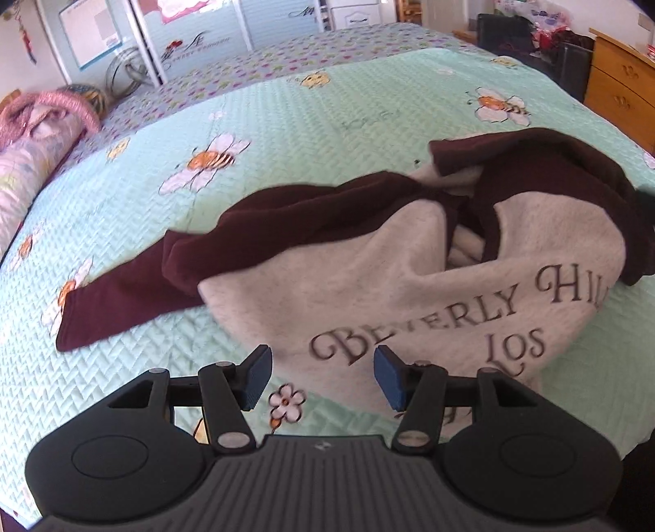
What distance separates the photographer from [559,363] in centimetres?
18.8

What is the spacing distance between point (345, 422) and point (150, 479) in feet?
0.586

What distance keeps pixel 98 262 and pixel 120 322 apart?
6.23 inches

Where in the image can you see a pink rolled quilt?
(37, 135)

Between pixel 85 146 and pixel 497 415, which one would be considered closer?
pixel 497 415

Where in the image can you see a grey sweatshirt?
(368,286)

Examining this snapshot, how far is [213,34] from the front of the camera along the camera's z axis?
151.5cm

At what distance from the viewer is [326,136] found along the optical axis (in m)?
0.440

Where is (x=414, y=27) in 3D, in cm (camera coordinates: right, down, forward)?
(42.1, -113.3, 99.1)

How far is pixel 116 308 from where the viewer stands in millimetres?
292

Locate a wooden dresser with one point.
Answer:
(617, 90)

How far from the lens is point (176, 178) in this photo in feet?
1.484

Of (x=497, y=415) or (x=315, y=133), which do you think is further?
(x=315, y=133)

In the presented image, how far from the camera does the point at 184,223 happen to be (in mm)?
372

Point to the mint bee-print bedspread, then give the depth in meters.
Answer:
(286,143), 0.448 meters

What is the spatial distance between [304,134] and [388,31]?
3.300 ft

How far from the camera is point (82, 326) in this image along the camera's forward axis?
0.948ft

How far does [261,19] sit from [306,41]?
101.5 centimetres

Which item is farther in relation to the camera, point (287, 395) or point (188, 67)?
point (188, 67)

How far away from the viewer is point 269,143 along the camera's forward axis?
0.457 metres

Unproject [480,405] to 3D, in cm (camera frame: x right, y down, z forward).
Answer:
(4.3, 3.5, 6.8)
